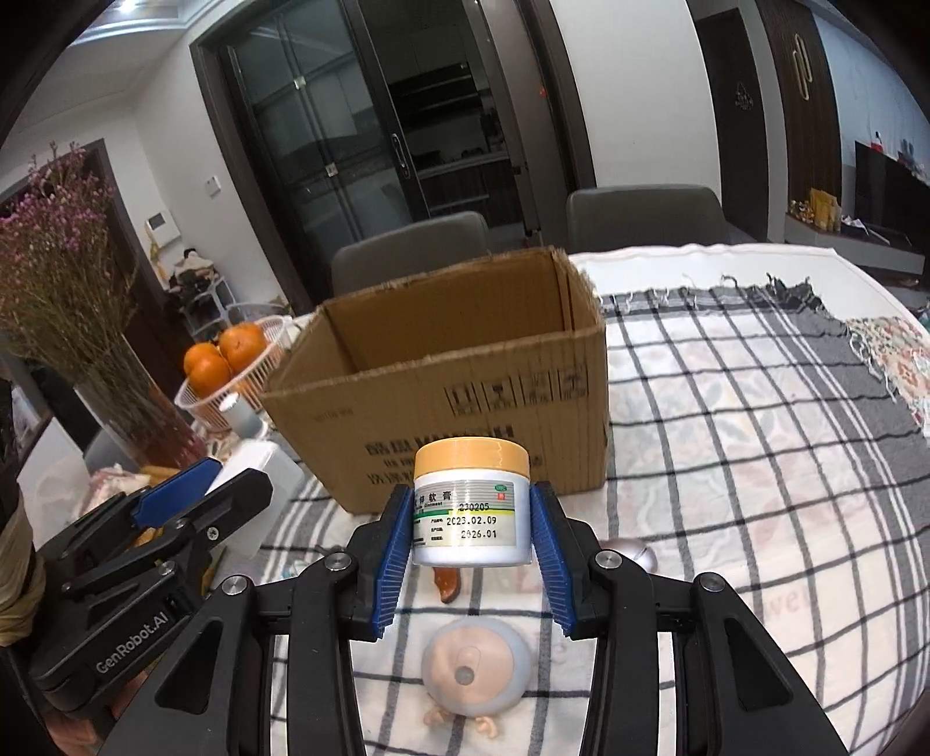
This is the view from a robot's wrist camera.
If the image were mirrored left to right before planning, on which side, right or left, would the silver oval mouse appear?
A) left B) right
A

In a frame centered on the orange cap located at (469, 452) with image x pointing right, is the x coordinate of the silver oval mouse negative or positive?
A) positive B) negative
A

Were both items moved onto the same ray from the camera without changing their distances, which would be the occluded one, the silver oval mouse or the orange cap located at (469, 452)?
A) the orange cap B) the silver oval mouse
B

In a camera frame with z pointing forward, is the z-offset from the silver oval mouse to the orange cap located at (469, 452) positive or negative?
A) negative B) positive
A

